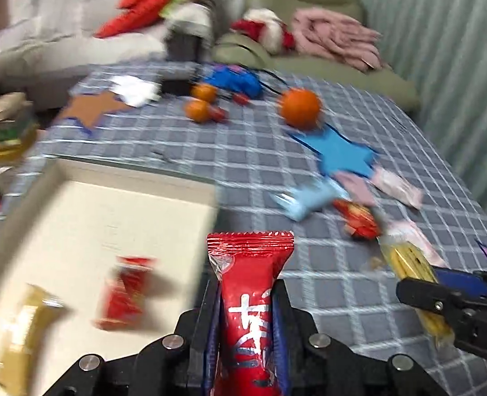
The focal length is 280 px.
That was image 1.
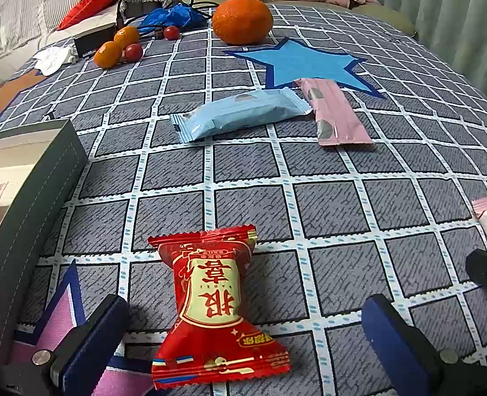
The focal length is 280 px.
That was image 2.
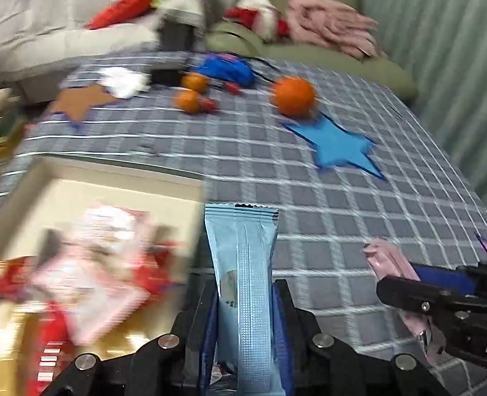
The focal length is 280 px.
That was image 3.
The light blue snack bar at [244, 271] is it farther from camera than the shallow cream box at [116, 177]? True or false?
False.
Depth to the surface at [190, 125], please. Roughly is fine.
Roughly 370 mm from the viewpoint.
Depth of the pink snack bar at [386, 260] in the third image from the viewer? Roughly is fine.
Approximately 173 mm.
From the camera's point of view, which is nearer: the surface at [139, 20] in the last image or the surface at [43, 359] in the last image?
The surface at [43, 359] in the last image, by the look of it.
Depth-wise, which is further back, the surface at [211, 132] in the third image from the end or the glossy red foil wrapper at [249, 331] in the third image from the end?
The surface at [211, 132] in the third image from the end is further.
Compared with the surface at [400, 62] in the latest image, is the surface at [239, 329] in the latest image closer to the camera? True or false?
True.
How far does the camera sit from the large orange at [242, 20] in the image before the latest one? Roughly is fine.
I'd estimate 266 mm.
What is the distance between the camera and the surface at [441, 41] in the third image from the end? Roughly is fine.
Roughly 885 mm from the viewpoint.
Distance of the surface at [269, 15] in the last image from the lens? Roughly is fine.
Roughly 978 mm.
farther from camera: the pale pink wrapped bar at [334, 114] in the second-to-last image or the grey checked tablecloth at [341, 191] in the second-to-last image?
Looks like the pale pink wrapped bar.
